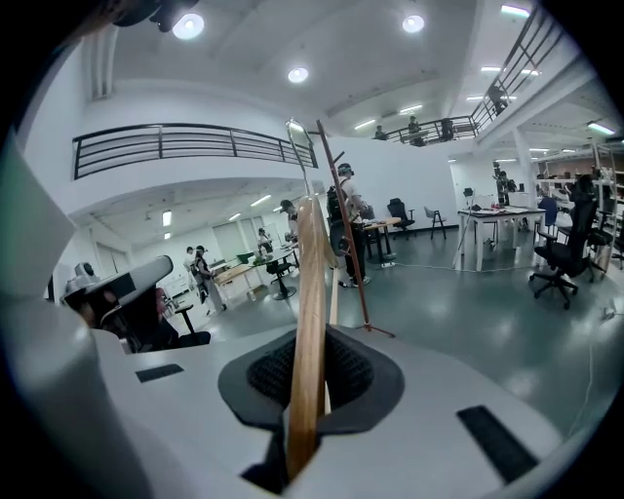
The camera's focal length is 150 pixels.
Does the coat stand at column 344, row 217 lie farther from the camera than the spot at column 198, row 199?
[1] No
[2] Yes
[1]
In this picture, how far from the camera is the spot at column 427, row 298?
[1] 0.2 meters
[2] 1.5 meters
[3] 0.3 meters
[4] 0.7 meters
[2]
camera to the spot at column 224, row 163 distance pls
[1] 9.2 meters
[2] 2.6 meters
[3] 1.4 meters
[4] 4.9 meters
[2]
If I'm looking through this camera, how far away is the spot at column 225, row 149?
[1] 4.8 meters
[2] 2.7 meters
[2]
